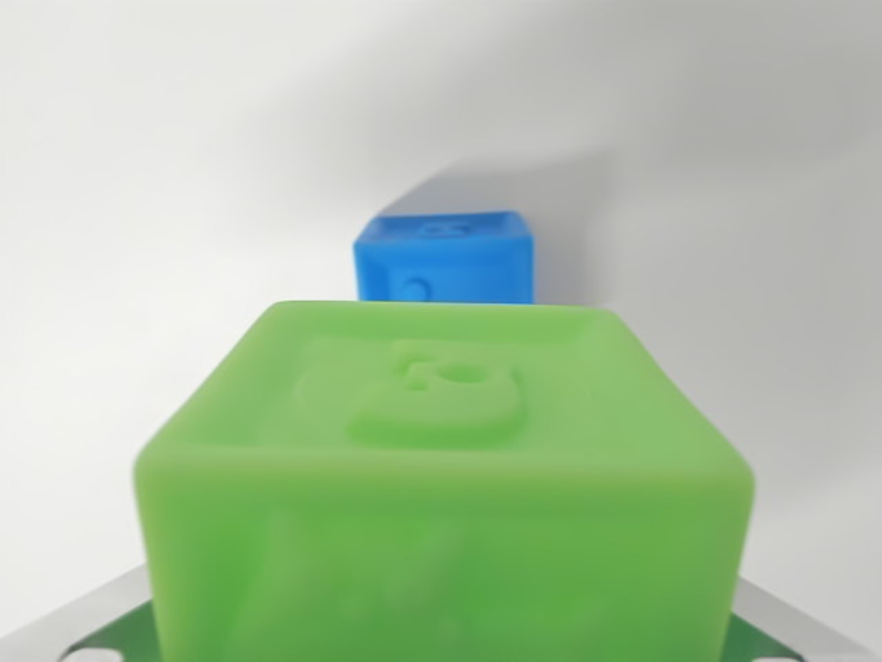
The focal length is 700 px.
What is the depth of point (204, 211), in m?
0.254
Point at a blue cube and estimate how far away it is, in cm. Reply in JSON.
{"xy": [466, 258], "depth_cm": 20.8}
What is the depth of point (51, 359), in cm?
27.0
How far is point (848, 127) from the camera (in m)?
0.244
